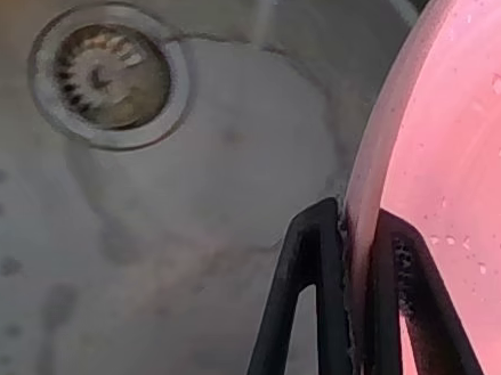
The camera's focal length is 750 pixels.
Determine the 3D coordinates of the drain strainer in the camera frame, defined as x right, y down, z forward, and express them in inches.
(-4.6, -5.4, 21.7)

